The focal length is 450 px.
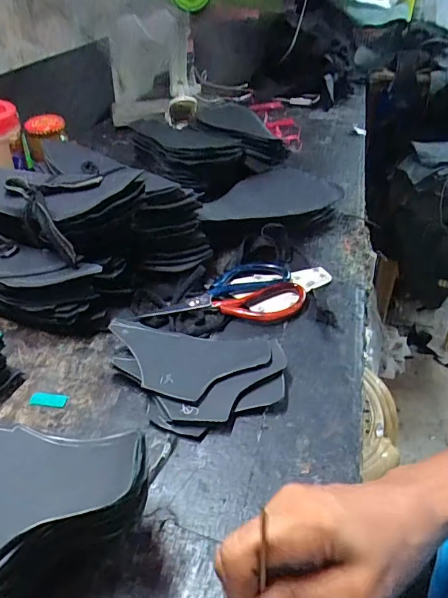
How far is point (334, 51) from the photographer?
49.25 inches

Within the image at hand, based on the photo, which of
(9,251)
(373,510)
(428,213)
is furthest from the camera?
(428,213)

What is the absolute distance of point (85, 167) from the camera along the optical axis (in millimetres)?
556

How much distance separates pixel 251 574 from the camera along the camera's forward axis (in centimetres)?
21.0

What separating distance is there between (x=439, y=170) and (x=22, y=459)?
1249 millimetres

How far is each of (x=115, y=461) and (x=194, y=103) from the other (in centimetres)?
86.1

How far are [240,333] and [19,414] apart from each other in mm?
217

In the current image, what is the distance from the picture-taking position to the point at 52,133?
2.294ft

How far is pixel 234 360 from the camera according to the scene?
408 mm

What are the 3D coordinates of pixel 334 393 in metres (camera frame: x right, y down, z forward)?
(0.097, 0.083, 0.396)

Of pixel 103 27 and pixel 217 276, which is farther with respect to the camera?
pixel 103 27

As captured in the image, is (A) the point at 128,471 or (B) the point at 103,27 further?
(B) the point at 103,27

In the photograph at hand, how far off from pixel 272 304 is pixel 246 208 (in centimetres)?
15.5

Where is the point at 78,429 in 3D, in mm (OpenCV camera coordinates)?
(-121, 108, 375)

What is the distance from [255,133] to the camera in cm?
75.0

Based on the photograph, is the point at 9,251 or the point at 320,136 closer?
the point at 9,251

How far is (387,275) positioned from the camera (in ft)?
4.311

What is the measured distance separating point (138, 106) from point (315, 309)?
894 millimetres

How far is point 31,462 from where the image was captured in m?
0.260

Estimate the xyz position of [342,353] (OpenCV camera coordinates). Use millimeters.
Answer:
(115, 53, 437)

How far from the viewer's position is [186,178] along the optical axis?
2.267 ft

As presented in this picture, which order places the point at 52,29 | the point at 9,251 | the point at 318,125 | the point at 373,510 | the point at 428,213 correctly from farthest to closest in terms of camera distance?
the point at 428,213
the point at 318,125
the point at 52,29
the point at 9,251
the point at 373,510

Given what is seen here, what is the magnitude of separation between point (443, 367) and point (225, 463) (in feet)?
4.407
